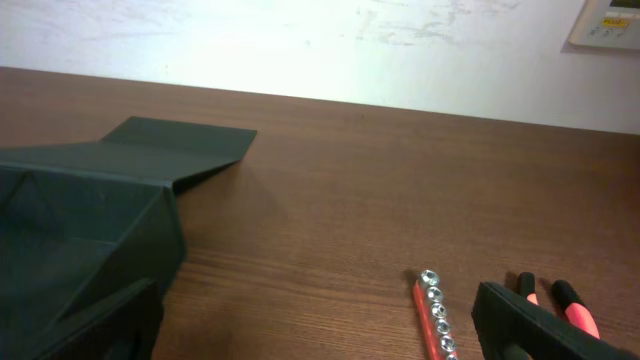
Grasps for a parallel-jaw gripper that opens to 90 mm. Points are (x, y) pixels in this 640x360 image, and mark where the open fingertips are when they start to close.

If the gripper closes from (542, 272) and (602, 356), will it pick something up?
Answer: Yes

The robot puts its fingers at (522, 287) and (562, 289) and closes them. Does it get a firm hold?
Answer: No

